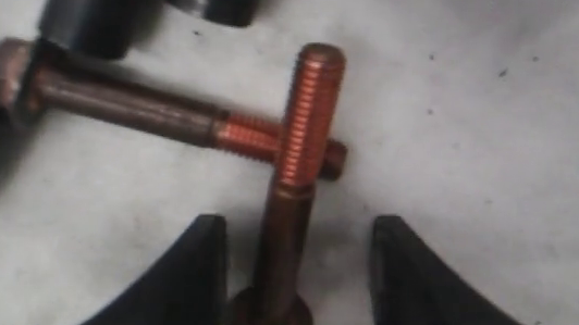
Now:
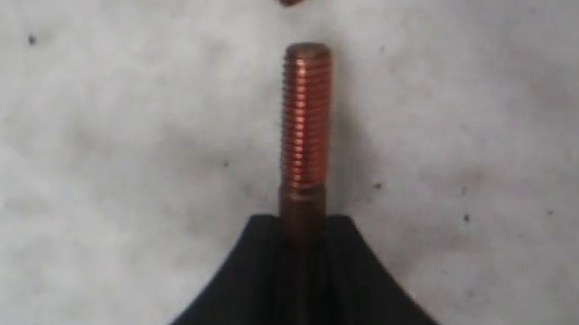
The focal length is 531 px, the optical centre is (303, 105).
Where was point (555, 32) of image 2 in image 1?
[465, 230]
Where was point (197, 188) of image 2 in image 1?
out of view
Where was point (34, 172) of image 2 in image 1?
out of view
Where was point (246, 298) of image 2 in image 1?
on the gripper
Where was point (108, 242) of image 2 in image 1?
out of view
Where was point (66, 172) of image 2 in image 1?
out of view
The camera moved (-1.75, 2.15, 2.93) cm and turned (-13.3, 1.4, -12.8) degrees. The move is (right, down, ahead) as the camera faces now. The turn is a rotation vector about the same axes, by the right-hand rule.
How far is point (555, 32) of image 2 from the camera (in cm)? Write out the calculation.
In image 1: (465, 230)
Lens distortion: small
Corrected for the turn = (465, 230) rotated by (13.3, -1.4, 12.8) degrees = (429, 135)
Parallax in x = 429 - 555 = -126 px
Pixels from centre = 429 - 303 = 126 px
Depth = (focal length · move right - pixels from centre · move ahead) / parallax = (531 · (-1.75) - 126 · 2.93) / (-126) = (-929.25 - 369.18) / (-126) = -1298.43 / (-126) = 10.3 cm
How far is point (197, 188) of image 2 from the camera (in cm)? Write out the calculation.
In image 1: out of view, so can't triangulate
Depth ≈ 13.3 cm
